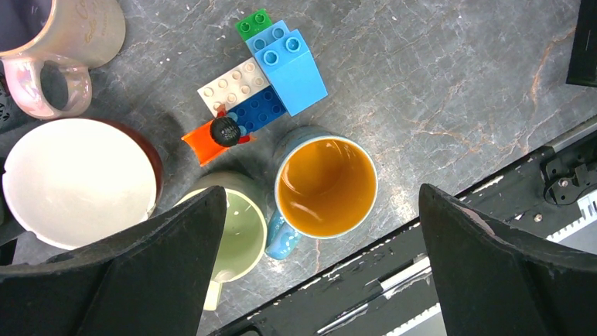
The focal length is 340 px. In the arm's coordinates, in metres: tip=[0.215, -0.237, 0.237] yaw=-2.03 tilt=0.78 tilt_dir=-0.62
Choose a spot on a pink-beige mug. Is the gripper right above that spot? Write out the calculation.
Pink-beige mug: pixel (59, 18)
Going straight down, the gripper lands at: (290, 145)
Gap right in the image ≈ -0.161 m
Gap up in the image ≈ 0.099 m
Image right, in the arm's axes = (cos(yaw), sin(yaw)) = (cos(-2.03), sin(-2.03)) = (-0.443, -0.896)
Image up, in the arm's axes = (-sin(yaw), cos(yaw)) = (0.896, -0.443)
Move = gap right · image right + gap up · image up = -0.161 · (-0.443, -0.896) + 0.099 · (0.896, -0.443) = (0.160, 0.100) m
New position = tip + move = (0.215, -0.237) + (0.160, 0.100) = (0.375, -0.137) m
Distance to move = √(0.160² + 0.100²) = 0.189 m
Lined up (within 0.02 m)? 0.189 ≥ 0.02, so no
